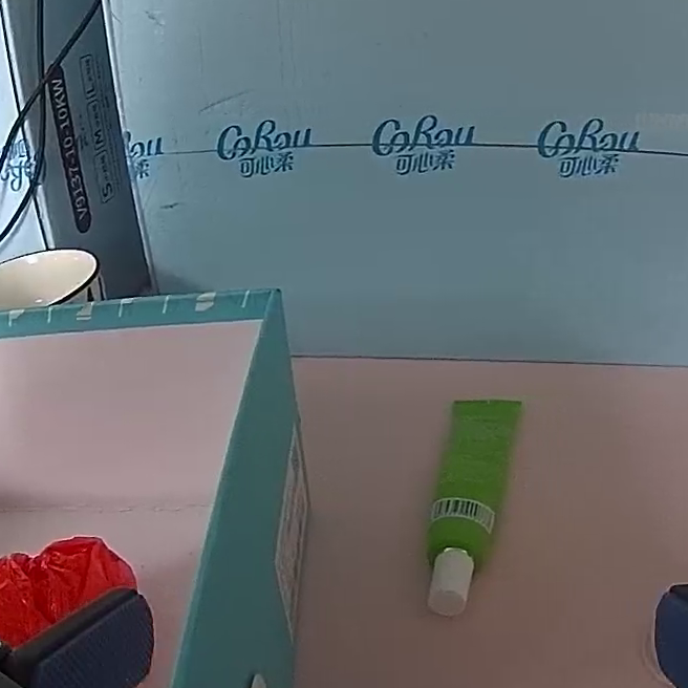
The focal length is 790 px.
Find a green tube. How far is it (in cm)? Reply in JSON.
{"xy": [467, 507], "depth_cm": 34.5}
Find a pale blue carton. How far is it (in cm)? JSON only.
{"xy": [554, 123], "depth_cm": 37.8}
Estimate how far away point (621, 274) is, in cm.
42.4
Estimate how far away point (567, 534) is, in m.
0.35
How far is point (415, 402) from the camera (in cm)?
43.8
